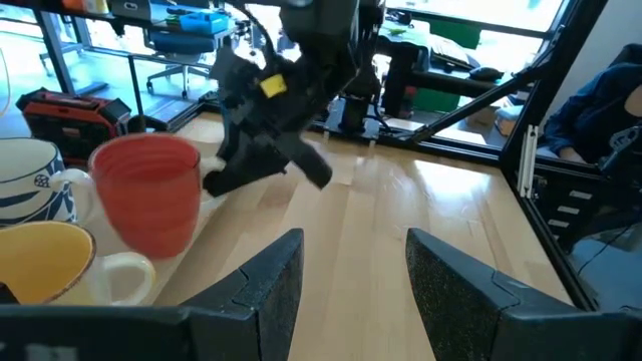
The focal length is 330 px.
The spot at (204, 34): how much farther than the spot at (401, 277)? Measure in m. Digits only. 1.446
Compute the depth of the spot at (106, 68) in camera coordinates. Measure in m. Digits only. 3.213
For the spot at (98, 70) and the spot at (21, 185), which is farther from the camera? spot at (98, 70)
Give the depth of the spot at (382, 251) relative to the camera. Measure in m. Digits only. 0.478
